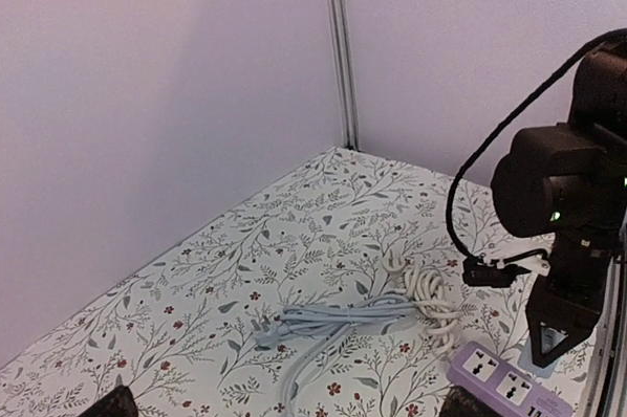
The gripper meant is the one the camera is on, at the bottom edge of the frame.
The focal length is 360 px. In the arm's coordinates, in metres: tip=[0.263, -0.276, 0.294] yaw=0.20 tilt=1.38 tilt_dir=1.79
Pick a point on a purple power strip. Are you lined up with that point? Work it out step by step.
Purple power strip: at (527, 404)
Where the gripper would land if lowered straight down: below the picture
Gap right in the picture ≈ 0.223 m
Gap up in the picture ≈ 0.082 m
Picture right, in the arm's axes = (cos(yaw), sin(yaw)) = (cos(0.20), sin(0.20)) = (0.980, 0.199)
Picture up, in the arm's axes = (-sin(yaw), cos(yaw)) = (-0.199, 0.980)
Move = gap right * picture right + gap up * picture up = 0.223 * (0.980, 0.199) + 0.082 * (-0.199, 0.980) = (0.202, 0.125) m
Goal = tip + move = (0.263, -0.276) + (0.202, 0.125) = (0.465, -0.151) m
Length of the move = sqrt(0.202^2 + 0.125^2) = 0.238 m
Lined up (within 0.02 m)? 0.238 >= 0.02, so no
